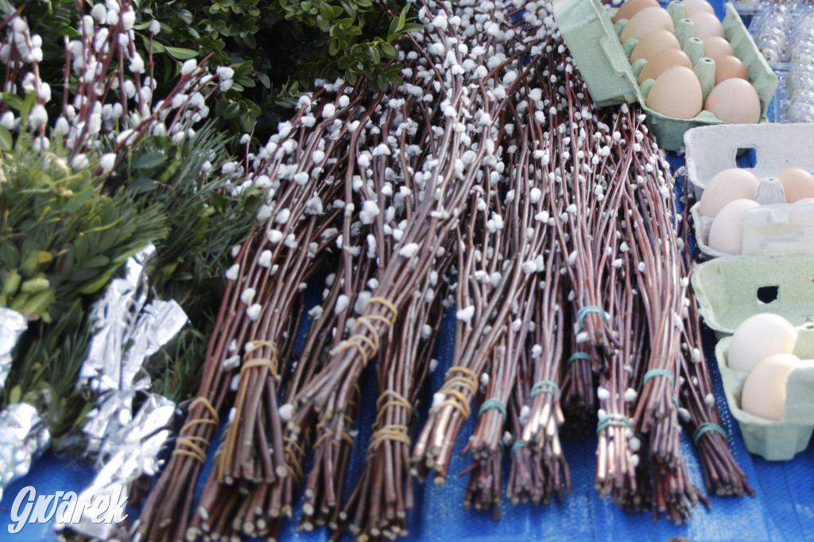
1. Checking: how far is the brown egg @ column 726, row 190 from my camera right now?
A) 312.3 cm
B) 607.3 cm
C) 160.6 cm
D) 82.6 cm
D
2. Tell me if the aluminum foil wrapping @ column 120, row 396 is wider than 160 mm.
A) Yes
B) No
B
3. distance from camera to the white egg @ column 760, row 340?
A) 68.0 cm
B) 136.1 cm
A
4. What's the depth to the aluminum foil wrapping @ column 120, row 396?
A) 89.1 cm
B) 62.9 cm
B
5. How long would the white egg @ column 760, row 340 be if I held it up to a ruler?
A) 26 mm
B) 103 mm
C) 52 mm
C
